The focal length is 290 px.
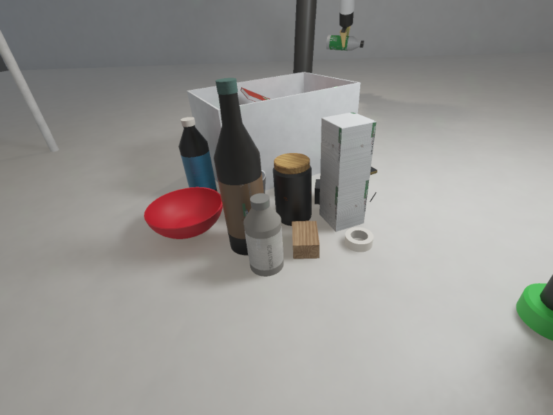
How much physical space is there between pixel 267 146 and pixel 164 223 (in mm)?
290

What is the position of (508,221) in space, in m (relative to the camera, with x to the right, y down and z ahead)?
(0.465, 0.028, 0.586)

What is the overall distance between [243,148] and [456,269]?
40.3 centimetres

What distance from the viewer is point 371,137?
0.507m

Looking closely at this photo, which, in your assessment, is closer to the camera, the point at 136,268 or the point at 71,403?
the point at 71,403

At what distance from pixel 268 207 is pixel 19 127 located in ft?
5.356

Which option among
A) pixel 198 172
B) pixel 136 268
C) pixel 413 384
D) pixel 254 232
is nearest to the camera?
pixel 413 384

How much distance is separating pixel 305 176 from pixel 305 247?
0.445 ft

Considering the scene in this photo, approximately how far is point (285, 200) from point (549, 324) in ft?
1.376

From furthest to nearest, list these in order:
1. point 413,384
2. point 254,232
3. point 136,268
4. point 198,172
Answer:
point 198,172 → point 136,268 → point 254,232 → point 413,384

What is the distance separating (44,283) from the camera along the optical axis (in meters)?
0.522

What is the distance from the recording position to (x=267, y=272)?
1.632 feet

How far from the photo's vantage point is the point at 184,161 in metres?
0.681

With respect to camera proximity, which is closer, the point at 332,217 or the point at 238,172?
the point at 238,172

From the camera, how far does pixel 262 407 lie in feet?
1.094

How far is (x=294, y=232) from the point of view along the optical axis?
54.9 cm

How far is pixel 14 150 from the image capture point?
3.761 ft

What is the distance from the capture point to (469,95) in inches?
55.33

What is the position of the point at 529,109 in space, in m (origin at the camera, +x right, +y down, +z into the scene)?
(1.015, -0.392, 1.172)

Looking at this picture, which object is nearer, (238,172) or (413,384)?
(413,384)

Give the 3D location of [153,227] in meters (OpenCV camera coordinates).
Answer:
(-0.233, 0.039, 0.555)

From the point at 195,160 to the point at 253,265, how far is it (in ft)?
1.009

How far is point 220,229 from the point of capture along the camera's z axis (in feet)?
2.051
